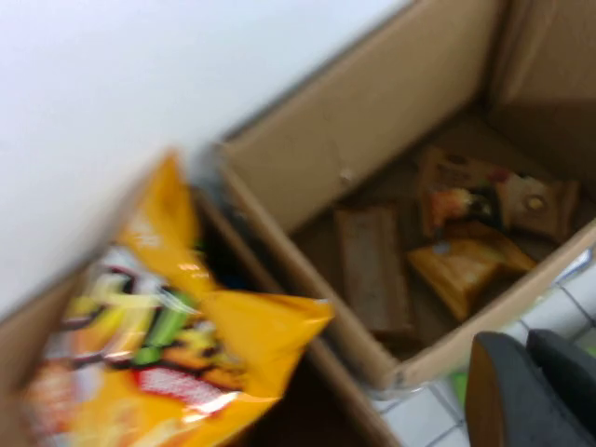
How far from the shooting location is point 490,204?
0.528m

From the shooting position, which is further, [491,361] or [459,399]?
[459,399]

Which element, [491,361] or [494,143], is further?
[494,143]

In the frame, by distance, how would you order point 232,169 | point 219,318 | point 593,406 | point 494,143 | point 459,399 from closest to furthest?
point 593,406 < point 219,318 < point 232,169 < point 459,399 < point 494,143

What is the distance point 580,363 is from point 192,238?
28.0cm

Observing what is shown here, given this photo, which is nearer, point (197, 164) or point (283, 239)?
point (283, 239)

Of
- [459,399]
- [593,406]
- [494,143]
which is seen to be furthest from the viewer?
[494,143]

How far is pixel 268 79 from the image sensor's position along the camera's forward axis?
1.209ft

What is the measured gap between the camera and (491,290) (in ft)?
1.641

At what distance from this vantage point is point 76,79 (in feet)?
0.922

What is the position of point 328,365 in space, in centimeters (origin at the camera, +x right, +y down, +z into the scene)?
(2.0, 8.2, 34.3)

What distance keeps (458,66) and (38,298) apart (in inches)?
15.05

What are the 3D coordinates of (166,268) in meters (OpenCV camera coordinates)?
(-0.077, 0.023, 0.337)

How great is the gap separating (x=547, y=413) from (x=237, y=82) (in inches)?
12.04

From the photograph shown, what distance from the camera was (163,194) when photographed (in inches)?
14.03

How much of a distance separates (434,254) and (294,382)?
168mm

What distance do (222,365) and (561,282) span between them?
1.084ft

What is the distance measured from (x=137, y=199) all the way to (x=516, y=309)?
26.4 centimetres

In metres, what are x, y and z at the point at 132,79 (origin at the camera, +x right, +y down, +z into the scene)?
(-0.087, -0.081, 0.302)

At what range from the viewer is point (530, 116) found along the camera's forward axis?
52.9cm

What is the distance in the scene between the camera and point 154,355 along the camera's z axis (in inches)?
13.28

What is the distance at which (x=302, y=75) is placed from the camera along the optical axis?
0.387 meters

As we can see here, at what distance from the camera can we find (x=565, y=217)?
0.516 meters
